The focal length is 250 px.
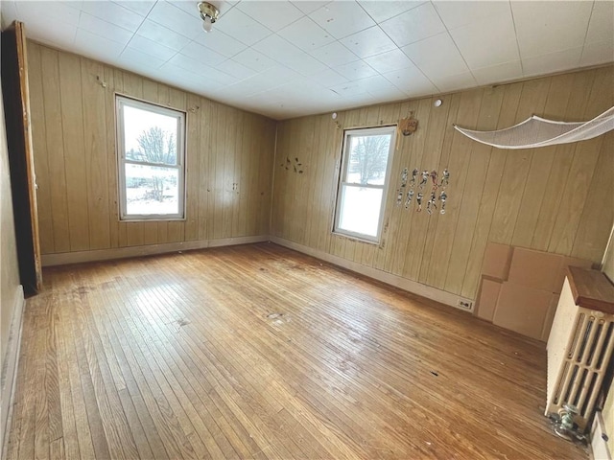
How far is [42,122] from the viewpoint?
2.94 m

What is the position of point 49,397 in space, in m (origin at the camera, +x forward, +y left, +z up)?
(1.41, 1.46, -0.95)

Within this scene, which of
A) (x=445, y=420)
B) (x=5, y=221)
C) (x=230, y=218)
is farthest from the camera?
(x=230, y=218)

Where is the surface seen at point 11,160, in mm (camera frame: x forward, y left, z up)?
(2402, 2848, 671)

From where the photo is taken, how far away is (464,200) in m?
2.96

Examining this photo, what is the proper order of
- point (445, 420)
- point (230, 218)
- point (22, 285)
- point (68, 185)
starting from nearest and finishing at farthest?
point (445, 420) < point (22, 285) < point (68, 185) < point (230, 218)

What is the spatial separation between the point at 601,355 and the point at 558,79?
2428mm

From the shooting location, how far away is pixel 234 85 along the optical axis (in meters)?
3.52

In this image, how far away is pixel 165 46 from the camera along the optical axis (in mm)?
2570

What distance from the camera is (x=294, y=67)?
2.76 m

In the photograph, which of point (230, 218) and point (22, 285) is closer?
point (22, 285)

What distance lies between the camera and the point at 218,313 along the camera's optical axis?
245 centimetres

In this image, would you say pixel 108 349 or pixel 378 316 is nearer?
pixel 108 349

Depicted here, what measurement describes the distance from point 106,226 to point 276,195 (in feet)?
9.88

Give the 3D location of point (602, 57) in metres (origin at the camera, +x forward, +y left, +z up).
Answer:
(2.05, -2.43, 1.42)

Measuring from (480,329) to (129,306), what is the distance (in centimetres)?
357

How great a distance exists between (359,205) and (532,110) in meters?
2.27

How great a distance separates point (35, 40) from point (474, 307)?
5.76m

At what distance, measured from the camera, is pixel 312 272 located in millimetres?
3885

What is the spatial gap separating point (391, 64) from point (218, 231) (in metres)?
3.90

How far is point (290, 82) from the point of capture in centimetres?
321

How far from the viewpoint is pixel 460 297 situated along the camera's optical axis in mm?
3025
